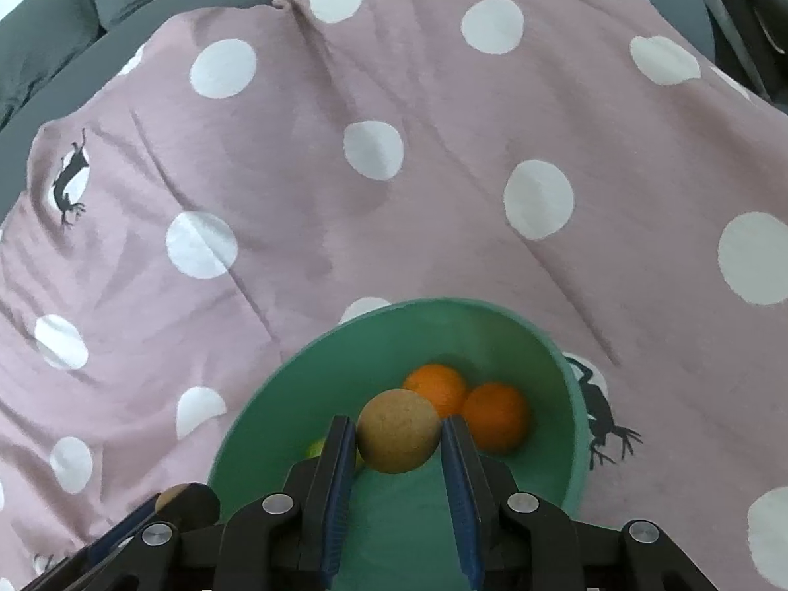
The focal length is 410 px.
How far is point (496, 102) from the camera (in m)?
0.33
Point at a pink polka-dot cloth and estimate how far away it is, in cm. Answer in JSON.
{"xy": [467, 112], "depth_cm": 34.7}
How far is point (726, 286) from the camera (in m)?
0.22
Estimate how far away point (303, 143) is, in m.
0.36
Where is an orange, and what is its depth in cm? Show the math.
Position in the image: (497, 413)
Edges: (482, 384), (514, 450)
Apparent span = sqrt((514 - 482)**2 + (450 - 384)**2) = 73 px
Real span ~ 4.3 cm
Depth = focal length * real span / apparent span = 410 * 4.3 / 73 = 24.2 cm
